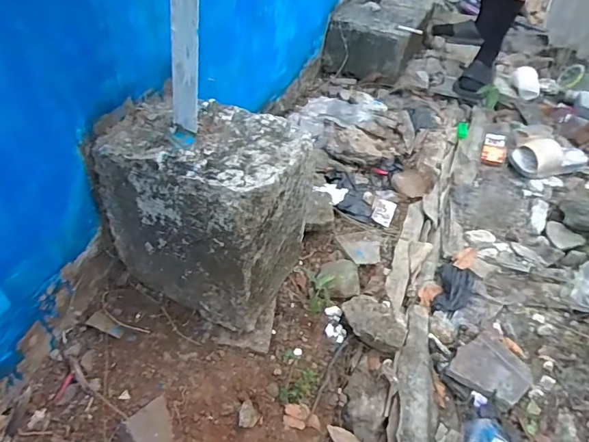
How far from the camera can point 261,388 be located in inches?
29.53

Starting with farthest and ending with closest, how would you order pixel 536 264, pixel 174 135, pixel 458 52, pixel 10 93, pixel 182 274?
1. pixel 458 52
2. pixel 536 264
3. pixel 182 274
4. pixel 174 135
5. pixel 10 93

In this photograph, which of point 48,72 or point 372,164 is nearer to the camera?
point 48,72

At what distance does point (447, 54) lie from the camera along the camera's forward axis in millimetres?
1684

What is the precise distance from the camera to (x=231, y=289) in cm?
70.2

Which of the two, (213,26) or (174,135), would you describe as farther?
(213,26)

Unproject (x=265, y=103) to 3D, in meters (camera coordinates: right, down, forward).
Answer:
(-0.079, -0.318, 1.215)

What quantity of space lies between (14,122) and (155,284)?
1.207 ft

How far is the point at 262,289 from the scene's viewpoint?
744 millimetres

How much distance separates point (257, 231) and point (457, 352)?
489 mm

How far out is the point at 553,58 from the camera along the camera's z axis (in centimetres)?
175.3

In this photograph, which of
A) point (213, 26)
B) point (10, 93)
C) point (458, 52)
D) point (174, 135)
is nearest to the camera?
point (10, 93)

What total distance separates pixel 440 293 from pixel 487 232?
0.228m

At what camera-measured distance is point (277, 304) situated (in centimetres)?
84.3

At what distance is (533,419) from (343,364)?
34.9 centimetres

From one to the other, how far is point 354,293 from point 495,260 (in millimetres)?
388

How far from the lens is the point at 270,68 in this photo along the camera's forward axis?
1.160 m

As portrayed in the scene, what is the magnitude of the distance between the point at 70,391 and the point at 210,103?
1.702 ft

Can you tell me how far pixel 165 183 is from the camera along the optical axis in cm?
62.0

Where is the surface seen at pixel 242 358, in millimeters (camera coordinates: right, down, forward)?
(-88, 231, 754)

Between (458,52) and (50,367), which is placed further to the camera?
(458,52)

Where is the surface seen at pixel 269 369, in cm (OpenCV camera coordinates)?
(-4.3, 25.6, 77.2)

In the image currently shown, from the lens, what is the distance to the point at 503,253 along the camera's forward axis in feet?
3.460
